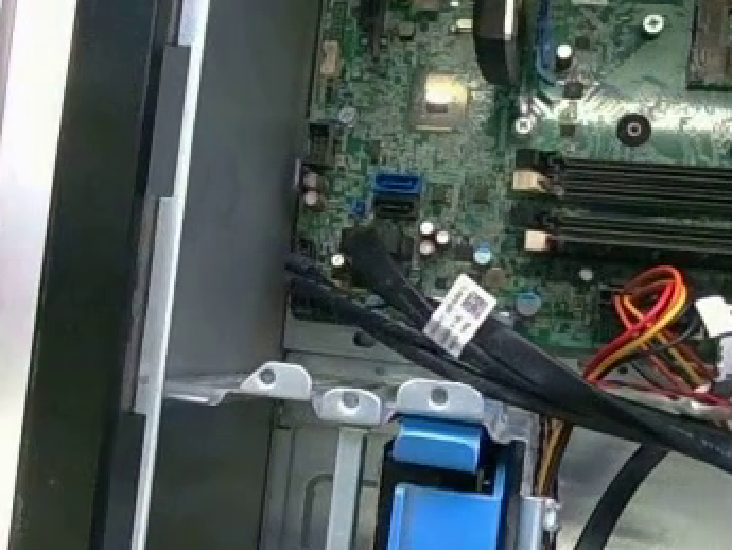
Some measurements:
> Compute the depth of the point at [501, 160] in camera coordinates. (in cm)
Close to 31.1 centimetres.
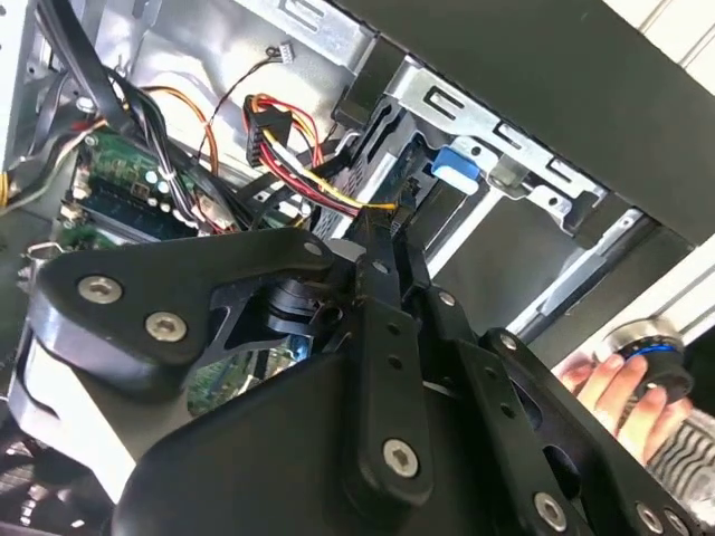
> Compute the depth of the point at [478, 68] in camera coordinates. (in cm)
Close to 12.1 centimetres.
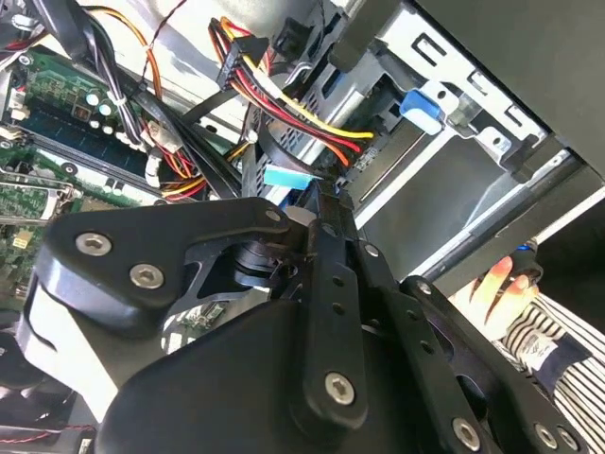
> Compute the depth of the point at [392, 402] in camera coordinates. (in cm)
Close to 7.3 centimetres.
